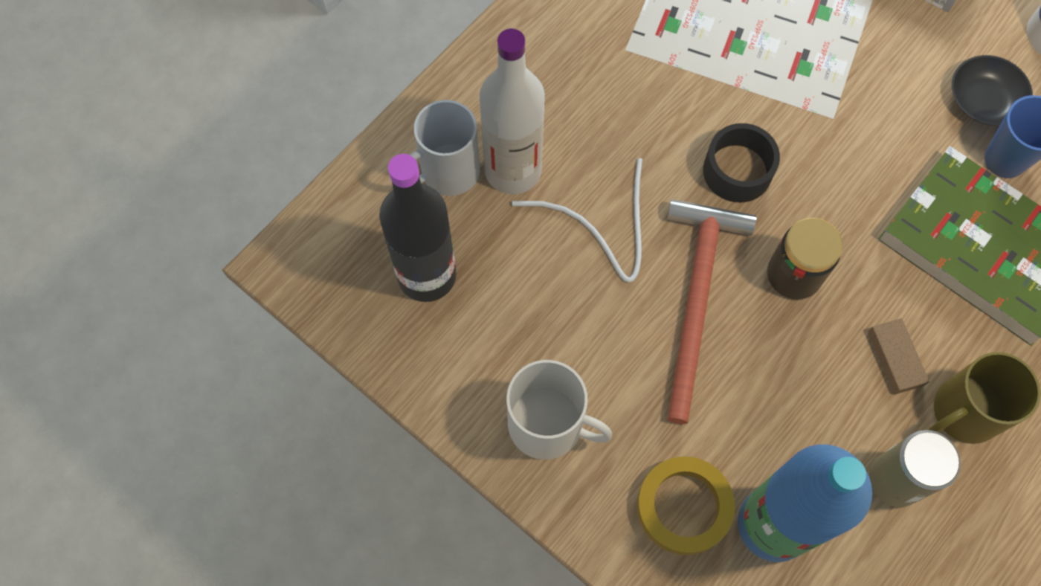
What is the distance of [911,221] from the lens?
1.391 meters

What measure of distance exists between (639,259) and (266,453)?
111.6cm

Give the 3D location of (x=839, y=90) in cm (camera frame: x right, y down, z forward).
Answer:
(43.4, -27.6, 149.1)

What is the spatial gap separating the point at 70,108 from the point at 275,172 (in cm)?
50.4

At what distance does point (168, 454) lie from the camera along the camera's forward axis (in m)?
2.216

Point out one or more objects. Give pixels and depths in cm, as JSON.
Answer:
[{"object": "mug", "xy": [993, 394], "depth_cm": 134.0}]

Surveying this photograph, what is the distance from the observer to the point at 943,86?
149.4 cm

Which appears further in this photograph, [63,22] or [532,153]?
[63,22]

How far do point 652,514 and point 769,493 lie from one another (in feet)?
0.598

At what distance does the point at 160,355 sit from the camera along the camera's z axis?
7.508 ft

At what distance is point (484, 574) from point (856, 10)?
1.241m

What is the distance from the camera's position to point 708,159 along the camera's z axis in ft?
4.609

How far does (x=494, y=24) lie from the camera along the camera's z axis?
1.528 meters

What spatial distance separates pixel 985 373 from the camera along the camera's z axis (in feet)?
4.334

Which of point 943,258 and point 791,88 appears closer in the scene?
point 943,258

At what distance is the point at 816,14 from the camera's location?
153.3 centimetres

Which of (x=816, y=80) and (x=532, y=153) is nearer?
(x=532, y=153)

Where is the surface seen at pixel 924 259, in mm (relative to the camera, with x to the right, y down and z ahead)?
(509, -42, 1380)
